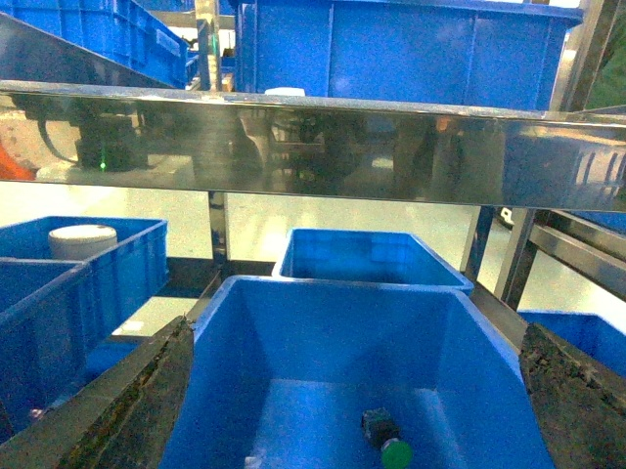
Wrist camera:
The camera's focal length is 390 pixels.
> How far across, left or right, is the green button at (x=386, y=443) from the jaws?
Right 6.8 centimetres
> How far forward of the tool tip is the green button at (x=386, y=443), along the tool axis?
~20.5 centimetres
